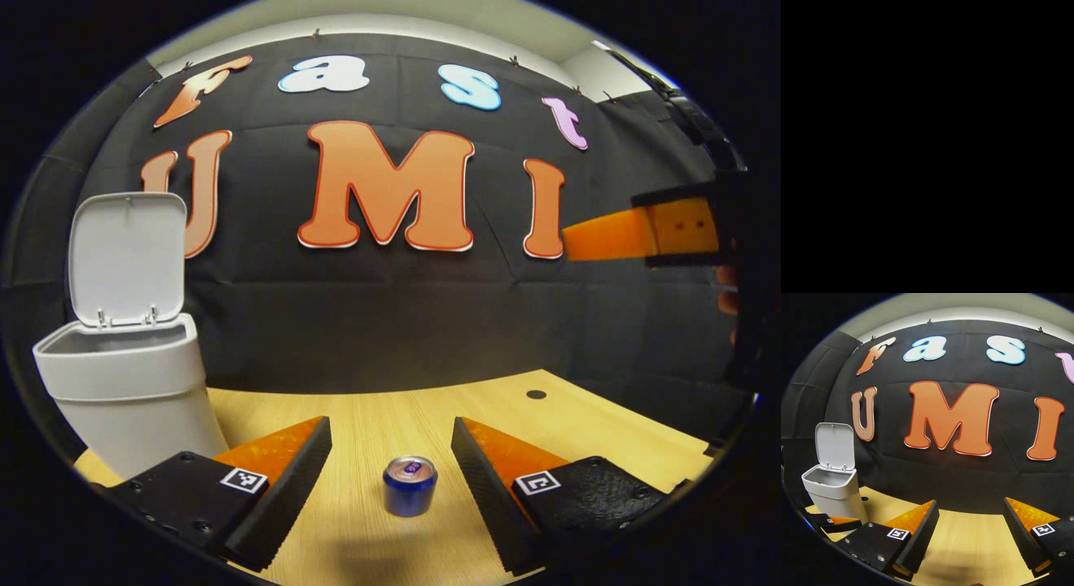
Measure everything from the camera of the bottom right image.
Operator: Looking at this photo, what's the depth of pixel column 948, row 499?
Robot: Roughly 0.545 metres.
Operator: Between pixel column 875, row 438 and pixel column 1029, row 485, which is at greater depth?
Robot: Pixel column 875, row 438 is the farther one.
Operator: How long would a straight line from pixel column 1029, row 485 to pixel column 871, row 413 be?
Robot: Best guess: 0.822 metres.
